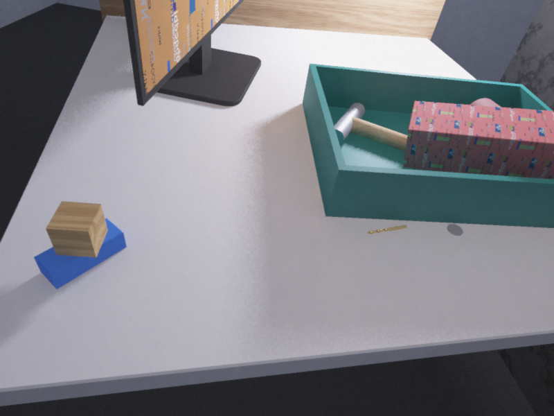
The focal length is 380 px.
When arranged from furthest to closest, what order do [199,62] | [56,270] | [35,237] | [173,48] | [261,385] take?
[261,385]
[199,62]
[173,48]
[35,237]
[56,270]

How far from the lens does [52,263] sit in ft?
1.182

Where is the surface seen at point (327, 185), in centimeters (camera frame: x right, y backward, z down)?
(6.5, -48.7, -2.9)

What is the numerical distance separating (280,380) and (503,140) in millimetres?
909

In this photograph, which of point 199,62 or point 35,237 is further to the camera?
point 199,62

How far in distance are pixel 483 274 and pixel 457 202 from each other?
0.308 feet

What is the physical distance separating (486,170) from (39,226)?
57.6 centimetres

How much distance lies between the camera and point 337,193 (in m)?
0.464

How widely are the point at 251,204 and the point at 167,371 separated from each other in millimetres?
225

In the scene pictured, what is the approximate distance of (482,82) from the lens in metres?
0.689

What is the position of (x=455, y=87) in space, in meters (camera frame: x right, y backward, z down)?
(0.322, -0.692, -0.218)

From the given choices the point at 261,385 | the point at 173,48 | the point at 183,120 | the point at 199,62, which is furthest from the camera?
the point at 261,385

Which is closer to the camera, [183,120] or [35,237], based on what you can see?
[35,237]

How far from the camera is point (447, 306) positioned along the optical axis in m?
0.409

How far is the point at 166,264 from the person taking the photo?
0.405 m

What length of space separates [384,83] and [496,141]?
9.49 inches

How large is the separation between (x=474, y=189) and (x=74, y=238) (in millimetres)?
448

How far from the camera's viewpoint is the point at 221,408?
1050mm

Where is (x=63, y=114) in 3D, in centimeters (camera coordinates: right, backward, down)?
(-32.8, -58.8, -14.4)

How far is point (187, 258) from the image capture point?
0.414 meters

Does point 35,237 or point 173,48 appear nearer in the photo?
point 35,237

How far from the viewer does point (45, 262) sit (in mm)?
360

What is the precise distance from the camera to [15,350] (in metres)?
0.322
